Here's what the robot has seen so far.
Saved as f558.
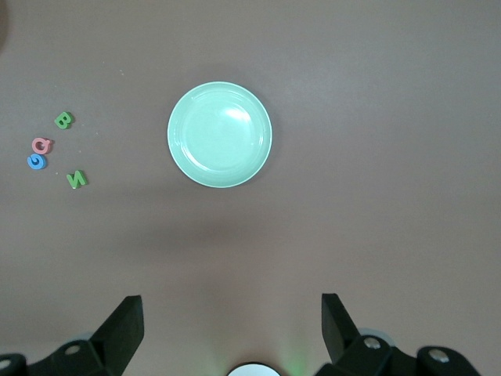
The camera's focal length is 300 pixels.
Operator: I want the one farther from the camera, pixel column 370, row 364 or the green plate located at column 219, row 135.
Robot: green plate located at column 219, row 135
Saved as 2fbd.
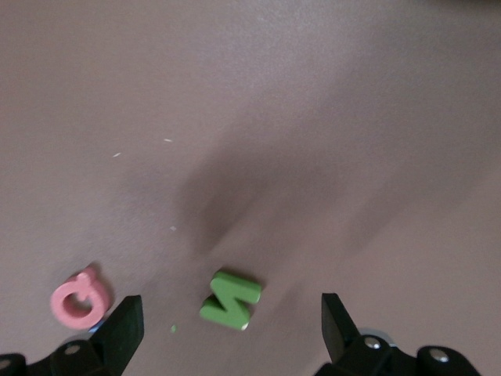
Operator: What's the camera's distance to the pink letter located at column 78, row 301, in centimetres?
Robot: 19.5
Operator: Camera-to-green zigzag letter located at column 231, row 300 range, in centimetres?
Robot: 19.0
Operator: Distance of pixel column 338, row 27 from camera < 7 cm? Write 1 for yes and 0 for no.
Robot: 0
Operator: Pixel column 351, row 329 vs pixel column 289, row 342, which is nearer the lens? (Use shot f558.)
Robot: pixel column 351, row 329
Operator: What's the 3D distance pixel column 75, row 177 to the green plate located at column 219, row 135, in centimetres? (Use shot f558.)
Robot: 31.2
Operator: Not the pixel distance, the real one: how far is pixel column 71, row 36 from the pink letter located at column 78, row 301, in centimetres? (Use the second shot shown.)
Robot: 16.0
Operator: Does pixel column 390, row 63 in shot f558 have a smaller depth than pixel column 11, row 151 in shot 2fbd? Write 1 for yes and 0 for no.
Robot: 0
